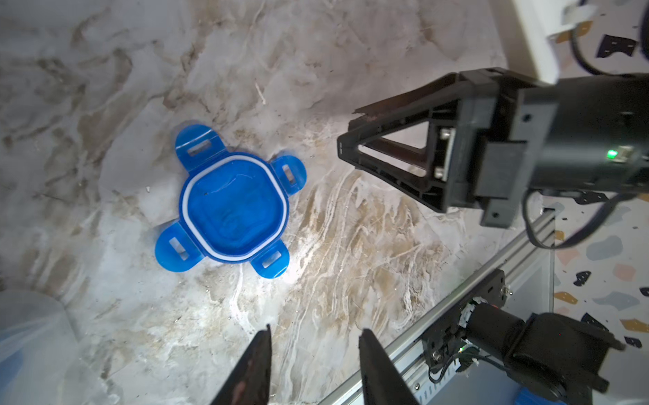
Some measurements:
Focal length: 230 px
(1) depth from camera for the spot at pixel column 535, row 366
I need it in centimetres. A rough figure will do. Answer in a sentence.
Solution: From the lens, the spot at pixel column 535, row 366 is about 27 centimetres away.
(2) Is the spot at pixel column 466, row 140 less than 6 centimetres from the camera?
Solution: nope
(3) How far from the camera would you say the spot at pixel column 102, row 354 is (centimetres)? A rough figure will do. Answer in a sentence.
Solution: From the viewpoint of this photo, the spot at pixel column 102, row 354 is 16 centimetres away.
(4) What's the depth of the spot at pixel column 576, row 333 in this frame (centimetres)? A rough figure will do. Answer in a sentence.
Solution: Relative to the camera, the spot at pixel column 576, row 333 sits at a depth of 26 centimetres.
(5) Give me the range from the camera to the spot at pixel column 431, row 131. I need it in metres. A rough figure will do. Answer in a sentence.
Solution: The spot at pixel column 431, row 131 has a depth from the camera of 0.13 metres.
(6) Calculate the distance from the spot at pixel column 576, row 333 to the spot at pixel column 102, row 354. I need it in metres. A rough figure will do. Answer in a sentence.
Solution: A string stretched from the spot at pixel column 576, row 333 to the spot at pixel column 102, row 354 would measure 0.46 metres.
